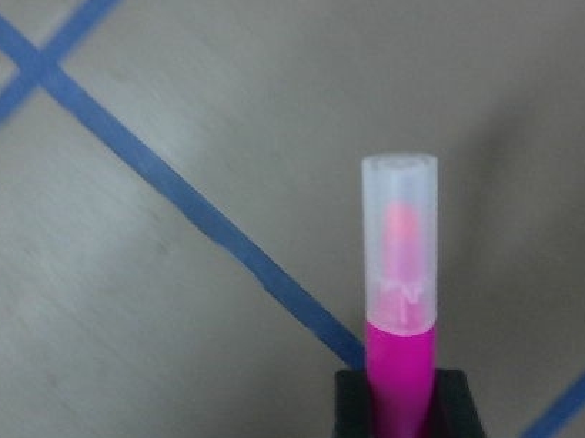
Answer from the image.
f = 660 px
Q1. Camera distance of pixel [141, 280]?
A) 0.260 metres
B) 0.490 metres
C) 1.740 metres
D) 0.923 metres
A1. A) 0.260 metres

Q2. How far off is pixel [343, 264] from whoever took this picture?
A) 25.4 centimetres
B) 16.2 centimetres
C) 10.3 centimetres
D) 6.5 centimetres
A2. A) 25.4 centimetres

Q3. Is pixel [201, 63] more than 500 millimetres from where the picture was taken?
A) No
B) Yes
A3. A) No

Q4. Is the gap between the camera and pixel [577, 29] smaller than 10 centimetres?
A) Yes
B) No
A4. B) No

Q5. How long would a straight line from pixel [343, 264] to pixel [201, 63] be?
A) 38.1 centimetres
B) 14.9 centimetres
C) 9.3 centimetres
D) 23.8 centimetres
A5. C) 9.3 centimetres

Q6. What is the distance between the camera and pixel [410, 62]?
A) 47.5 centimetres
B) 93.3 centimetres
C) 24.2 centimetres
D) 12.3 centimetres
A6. C) 24.2 centimetres

